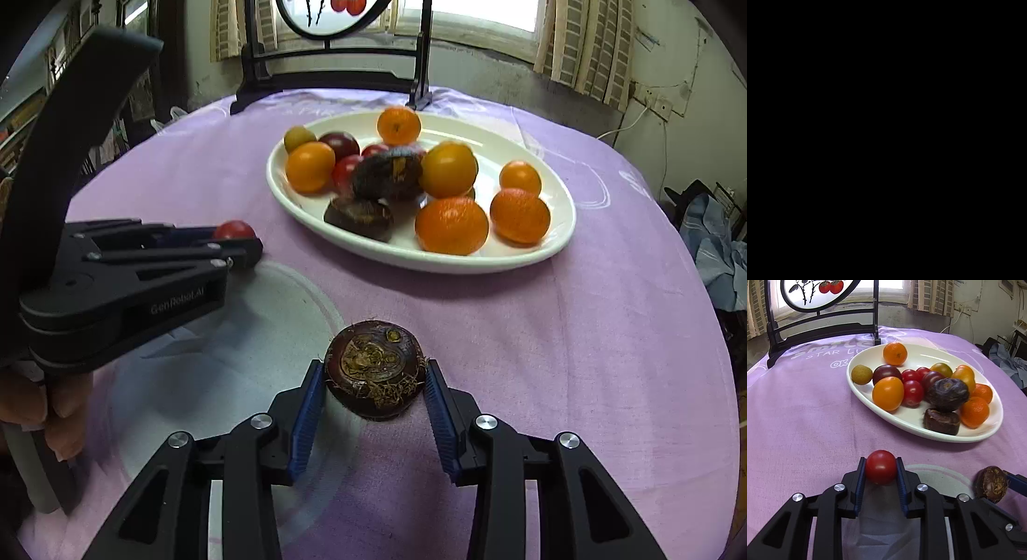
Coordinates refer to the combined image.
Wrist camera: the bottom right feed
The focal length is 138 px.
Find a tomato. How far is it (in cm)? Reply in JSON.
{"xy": [880, 470], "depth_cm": 10.1}
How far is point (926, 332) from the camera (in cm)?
42.2
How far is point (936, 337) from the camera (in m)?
0.398
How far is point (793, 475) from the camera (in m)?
0.118
